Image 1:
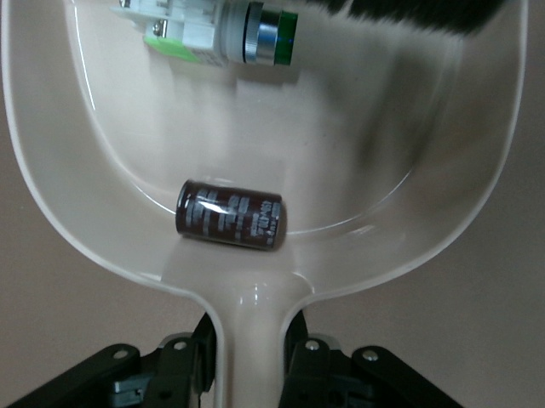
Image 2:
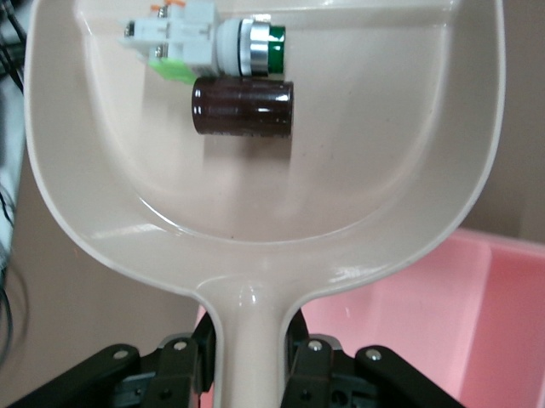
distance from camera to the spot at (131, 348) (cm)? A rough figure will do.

About 11 cm.

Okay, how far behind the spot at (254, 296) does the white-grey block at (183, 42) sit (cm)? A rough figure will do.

About 3 cm.

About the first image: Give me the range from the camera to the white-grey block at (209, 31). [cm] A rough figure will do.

About 16 cm.

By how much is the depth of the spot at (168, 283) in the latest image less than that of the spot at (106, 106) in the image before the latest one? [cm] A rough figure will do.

5 cm.

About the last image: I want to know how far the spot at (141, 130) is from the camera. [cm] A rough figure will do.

About 20 cm.

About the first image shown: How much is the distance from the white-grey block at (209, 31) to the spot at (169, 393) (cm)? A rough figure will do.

About 15 cm.

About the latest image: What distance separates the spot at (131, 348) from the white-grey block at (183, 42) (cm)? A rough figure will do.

About 15 cm.

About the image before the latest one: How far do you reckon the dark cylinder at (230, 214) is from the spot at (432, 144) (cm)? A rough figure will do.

About 12 cm.

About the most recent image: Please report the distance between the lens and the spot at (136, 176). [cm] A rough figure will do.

About 20 cm.

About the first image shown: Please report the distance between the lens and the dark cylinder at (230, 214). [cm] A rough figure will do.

About 17 cm.

